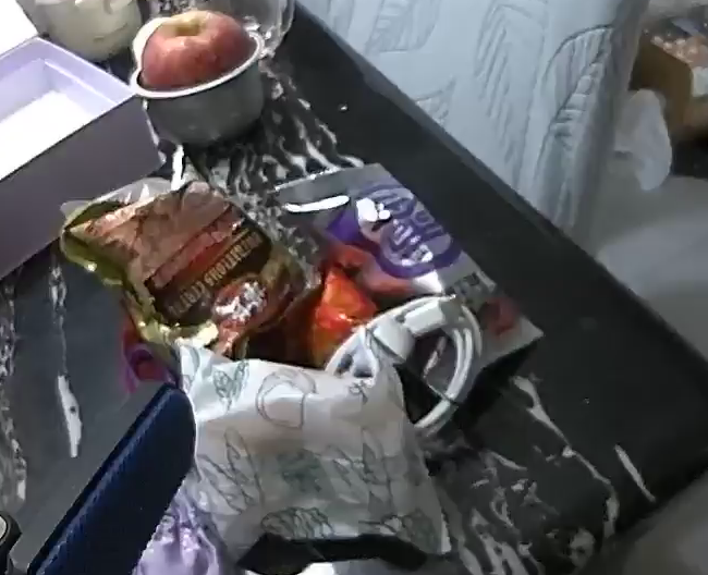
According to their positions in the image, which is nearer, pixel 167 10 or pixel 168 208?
pixel 168 208

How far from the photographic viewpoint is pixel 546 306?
311 mm

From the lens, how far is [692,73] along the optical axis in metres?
1.34

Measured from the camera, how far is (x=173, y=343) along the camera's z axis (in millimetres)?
248

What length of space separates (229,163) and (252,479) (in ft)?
0.86

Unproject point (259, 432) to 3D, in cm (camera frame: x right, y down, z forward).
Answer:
(-3.3, 5.0, 22.5)

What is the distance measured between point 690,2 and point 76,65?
5.425 feet

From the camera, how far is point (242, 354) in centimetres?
26.1

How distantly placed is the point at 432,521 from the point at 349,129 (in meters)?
0.29

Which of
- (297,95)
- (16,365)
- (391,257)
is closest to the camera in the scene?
(391,257)

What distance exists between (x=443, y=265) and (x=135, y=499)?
0.652ft

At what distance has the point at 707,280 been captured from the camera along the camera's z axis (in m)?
1.21

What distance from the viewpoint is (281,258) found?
28.0cm

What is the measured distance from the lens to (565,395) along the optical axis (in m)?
0.28

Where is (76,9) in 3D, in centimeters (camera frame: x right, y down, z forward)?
(-26.5, -24.1, 54.3)

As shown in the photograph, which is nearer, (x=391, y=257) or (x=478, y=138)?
(x=391, y=257)

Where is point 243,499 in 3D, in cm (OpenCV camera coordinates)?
(-4.0, 7.4, 22.6)

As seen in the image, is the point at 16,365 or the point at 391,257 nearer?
the point at 391,257

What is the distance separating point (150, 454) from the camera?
4.02 inches

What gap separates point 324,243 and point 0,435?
0.20 m

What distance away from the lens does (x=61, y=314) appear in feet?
1.19

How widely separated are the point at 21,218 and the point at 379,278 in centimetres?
24.6

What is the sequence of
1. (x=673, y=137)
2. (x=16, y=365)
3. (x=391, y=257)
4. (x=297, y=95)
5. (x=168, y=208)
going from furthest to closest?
(x=673, y=137), (x=297, y=95), (x=16, y=365), (x=391, y=257), (x=168, y=208)
